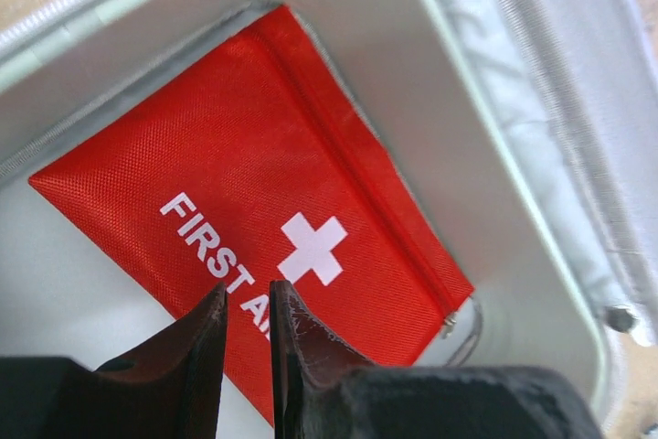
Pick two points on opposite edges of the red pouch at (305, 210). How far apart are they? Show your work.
Physical size: about 13.2 cm
Edges: (166, 308), (387, 154)
Size in pixels = sqrt((387 - 166)^2 + (308 - 154)^2) = 269 px
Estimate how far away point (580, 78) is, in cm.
13.7
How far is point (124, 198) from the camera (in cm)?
15.3
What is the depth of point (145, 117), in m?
0.159
